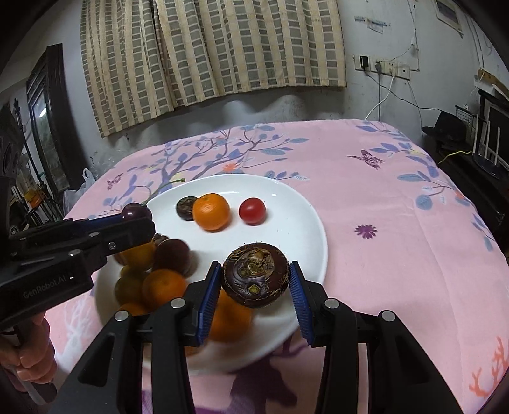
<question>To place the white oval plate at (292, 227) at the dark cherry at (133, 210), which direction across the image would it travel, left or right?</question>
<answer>left</answer>
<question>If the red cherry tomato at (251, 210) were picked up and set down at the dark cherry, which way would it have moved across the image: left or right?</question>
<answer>left</answer>
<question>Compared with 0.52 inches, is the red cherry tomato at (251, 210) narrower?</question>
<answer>no</answer>
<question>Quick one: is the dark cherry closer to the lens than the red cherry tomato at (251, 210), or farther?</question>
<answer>closer</answer>
